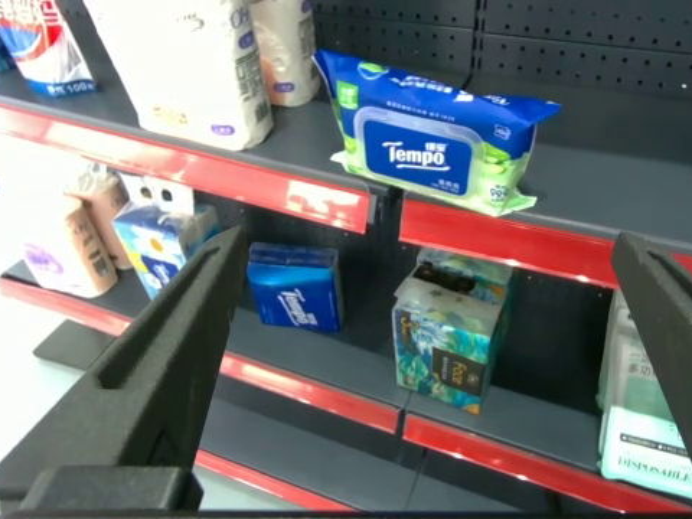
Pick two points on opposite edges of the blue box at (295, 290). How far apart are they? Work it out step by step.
Physical size: about 12.4 cm
Edges: (292, 326), (299, 247)
Size in pixels = sqrt((299 - 292)^2 + (326 - 247)^2) = 79 px
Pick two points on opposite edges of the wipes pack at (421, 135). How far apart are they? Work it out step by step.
Physical size: about 15.8 cm
Edges: (336, 116), (528, 160)
Size in pixels = sqrt((528 - 336)^2 + (160 - 116)^2) = 197 px
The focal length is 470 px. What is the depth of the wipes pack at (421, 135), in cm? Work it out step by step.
Depth = focal length * physical size / size in pixels = 470 * 15.8 / 197 = 37.7 cm
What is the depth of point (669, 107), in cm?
52.5
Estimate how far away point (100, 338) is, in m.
1.202
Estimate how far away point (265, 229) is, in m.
0.886
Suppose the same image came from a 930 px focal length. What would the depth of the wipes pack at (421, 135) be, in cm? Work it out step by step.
Depth = focal length * physical size / size in pixels = 930 * 15.8 / 197 = 74.6 cm
